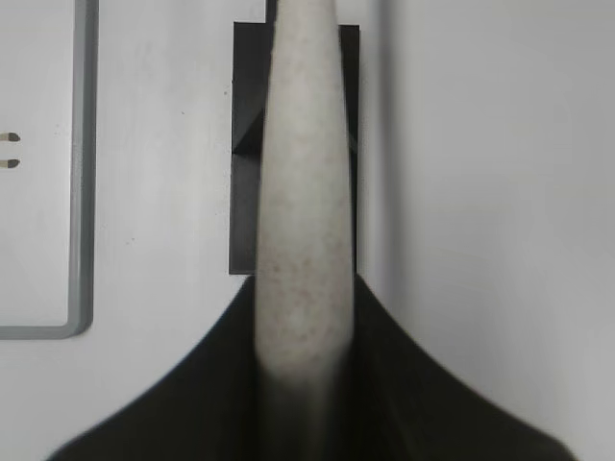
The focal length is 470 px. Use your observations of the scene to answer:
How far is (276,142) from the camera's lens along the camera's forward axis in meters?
0.091

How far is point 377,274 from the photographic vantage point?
29.6 centimetres

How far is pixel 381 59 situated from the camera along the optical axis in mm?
298

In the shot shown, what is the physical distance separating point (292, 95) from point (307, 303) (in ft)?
0.130

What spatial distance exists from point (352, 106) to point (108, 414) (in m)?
0.241

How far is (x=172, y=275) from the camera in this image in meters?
0.292

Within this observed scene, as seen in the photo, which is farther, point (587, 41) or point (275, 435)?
point (587, 41)

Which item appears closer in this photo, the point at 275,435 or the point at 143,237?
the point at 275,435

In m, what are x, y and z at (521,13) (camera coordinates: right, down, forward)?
(0.133, -0.125, 0.300)

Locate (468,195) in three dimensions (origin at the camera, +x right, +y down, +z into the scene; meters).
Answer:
(0.100, -0.011, 0.297)

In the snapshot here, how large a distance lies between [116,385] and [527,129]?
30.0 cm

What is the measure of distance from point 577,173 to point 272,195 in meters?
0.274

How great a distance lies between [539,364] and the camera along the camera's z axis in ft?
0.975

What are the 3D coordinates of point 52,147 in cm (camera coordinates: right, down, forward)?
(-15.4, -3.9, 28.6)

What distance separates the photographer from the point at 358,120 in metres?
0.297

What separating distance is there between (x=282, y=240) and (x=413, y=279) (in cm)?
22.2

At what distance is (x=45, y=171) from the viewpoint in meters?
0.286

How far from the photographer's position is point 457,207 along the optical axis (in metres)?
0.297

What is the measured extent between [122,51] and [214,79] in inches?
2.32

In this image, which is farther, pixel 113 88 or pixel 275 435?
pixel 113 88

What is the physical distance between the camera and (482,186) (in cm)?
29.8
